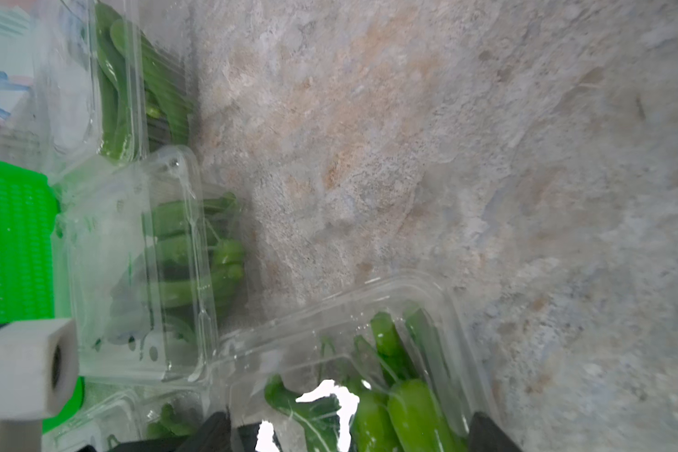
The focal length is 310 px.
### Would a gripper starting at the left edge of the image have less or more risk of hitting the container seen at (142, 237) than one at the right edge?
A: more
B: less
A

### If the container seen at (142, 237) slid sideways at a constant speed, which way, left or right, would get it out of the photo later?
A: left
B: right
B

